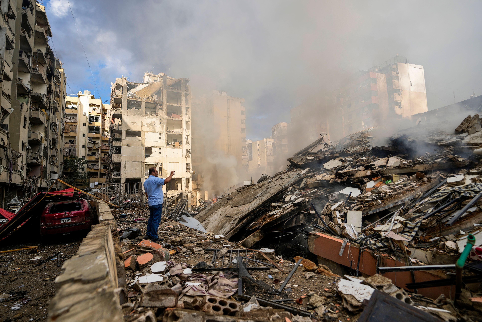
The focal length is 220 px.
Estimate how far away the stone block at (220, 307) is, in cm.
210.7
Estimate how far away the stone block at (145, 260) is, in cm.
330.7
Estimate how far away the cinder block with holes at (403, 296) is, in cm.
236.1
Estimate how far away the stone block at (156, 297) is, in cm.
207.8
